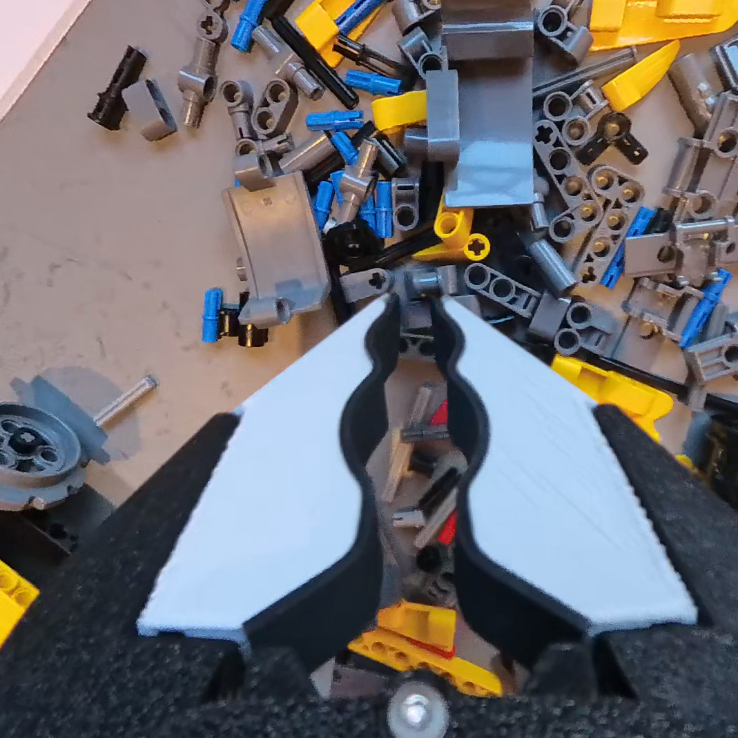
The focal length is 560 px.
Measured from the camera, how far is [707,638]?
0.059 m

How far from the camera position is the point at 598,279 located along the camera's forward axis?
0.147m

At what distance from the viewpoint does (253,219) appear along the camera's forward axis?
161 mm

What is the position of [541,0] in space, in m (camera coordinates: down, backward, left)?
(-0.099, -0.143, -0.047)

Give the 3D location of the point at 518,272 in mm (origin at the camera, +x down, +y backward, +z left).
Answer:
(-28, -153, -44)

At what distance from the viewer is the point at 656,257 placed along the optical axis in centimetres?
14.3

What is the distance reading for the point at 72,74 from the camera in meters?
0.174

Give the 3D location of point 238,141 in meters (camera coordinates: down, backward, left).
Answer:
(-0.065, -0.162, 0.035)

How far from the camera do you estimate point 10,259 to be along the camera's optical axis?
0.190 meters

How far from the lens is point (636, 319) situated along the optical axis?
0.497 feet

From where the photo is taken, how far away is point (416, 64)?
0.147 meters

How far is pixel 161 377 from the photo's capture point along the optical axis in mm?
188
